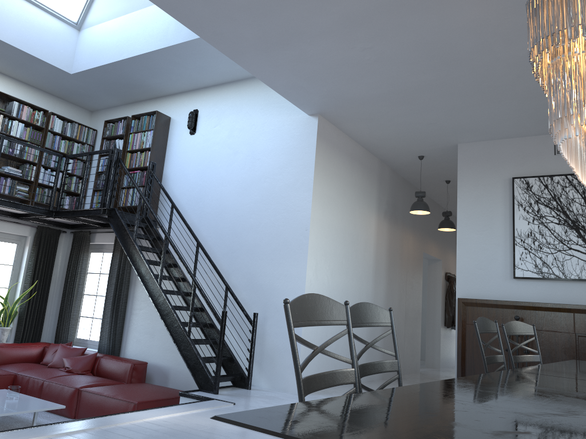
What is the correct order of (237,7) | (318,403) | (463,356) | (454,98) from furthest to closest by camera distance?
(463,356), (454,98), (237,7), (318,403)

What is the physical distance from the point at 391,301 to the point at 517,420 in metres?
7.17

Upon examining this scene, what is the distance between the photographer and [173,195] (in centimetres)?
735

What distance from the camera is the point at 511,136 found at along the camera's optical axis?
6.54 metres

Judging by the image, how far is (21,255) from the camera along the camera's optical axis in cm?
786

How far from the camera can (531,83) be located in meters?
5.09

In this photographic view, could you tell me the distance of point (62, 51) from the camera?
732cm

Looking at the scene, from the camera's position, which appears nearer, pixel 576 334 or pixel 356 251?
pixel 576 334

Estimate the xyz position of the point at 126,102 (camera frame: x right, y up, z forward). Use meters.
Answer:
(-2.73, 1.59, 8.34)

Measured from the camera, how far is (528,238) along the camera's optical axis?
6.19 m

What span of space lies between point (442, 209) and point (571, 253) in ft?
16.0

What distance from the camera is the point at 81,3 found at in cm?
725

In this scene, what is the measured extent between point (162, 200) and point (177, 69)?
189 cm

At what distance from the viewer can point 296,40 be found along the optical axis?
464 cm

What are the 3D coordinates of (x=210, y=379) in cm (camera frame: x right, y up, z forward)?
(-84, -186, 521)

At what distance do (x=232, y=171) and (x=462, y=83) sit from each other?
315 cm

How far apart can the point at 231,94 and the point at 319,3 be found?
332cm

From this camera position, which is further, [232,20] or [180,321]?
[180,321]

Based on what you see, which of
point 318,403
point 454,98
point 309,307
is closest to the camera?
point 318,403

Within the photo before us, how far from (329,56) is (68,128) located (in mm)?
5205

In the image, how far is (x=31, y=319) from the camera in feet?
25.4

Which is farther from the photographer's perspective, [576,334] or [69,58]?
[69,58]

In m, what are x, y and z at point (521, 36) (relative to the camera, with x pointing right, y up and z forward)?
(1.92, 1.38, 4.28)
